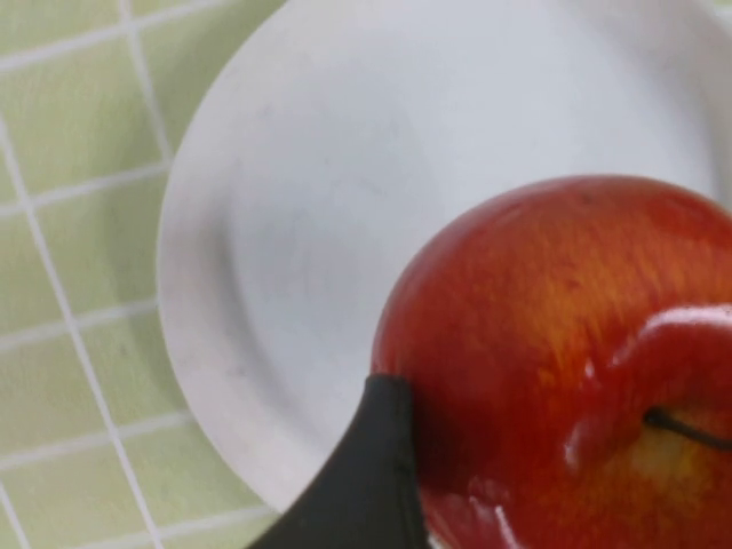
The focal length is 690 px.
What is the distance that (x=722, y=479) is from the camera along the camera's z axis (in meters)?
0.10

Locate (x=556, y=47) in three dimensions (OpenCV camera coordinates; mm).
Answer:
(55, -67, 197)

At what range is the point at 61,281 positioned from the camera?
0.23 m

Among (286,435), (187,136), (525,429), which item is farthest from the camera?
(286,435)

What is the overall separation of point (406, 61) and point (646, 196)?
112 mm

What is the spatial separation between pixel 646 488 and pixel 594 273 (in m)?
0.03

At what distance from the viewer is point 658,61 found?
0.20 m

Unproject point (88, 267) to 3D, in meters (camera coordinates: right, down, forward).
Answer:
(-0.088, -0.005, 0.225)

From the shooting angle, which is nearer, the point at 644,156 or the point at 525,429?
the point at 525,429

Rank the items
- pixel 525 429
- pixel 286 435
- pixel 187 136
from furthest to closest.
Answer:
pixel 286 435 → pixel 187 136 → pixel 525 429

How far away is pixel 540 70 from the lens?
19.9 cm

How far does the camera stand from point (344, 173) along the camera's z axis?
0.687ft

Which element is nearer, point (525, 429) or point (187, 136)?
point (525, 429)

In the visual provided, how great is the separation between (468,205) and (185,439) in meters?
0.12

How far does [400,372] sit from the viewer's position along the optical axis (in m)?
0.11

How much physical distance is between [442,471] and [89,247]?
0.16 meters

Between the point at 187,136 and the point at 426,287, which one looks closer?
the point at 426,287

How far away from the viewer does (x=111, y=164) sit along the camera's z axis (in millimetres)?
215

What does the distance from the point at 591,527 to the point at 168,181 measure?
15.3 cm

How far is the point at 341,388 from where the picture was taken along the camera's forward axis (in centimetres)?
22.7

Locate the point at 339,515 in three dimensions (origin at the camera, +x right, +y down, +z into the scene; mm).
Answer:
(-2, 23, 70)

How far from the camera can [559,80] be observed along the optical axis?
0.20 metres
